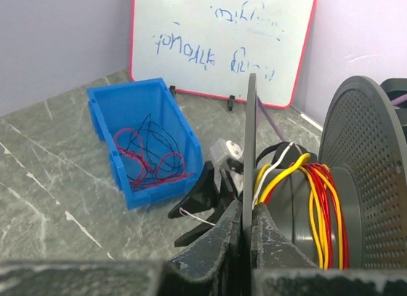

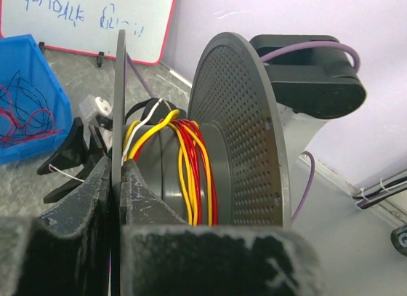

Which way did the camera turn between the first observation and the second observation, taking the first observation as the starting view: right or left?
Right.

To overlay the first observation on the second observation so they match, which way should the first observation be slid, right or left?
Left.

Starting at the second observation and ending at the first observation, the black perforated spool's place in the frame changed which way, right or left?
Right.

